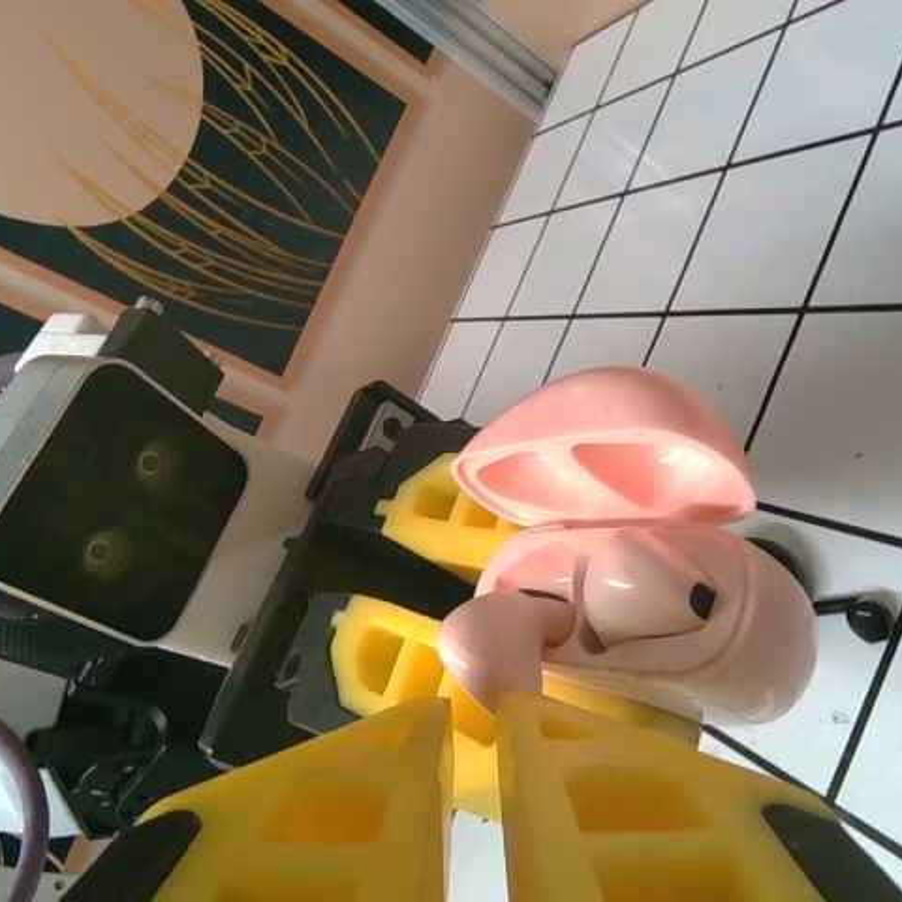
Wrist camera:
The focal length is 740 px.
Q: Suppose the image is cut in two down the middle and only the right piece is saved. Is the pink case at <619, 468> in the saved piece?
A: Yes.
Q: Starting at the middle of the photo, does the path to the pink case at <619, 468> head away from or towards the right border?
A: Towards.
